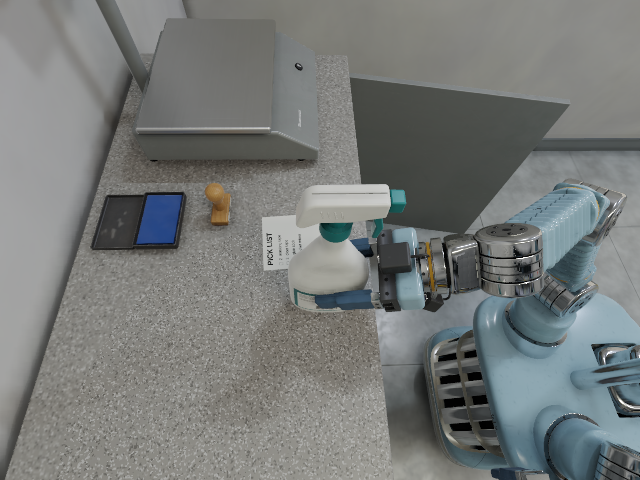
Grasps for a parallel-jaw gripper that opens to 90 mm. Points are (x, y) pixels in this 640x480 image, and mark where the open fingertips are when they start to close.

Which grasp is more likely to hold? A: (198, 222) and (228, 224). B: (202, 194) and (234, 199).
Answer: B

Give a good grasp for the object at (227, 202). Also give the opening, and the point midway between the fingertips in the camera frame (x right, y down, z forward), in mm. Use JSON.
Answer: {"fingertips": [[202, 198], [232, 198]], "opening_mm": 50, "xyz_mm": [-175, -71, 599]}

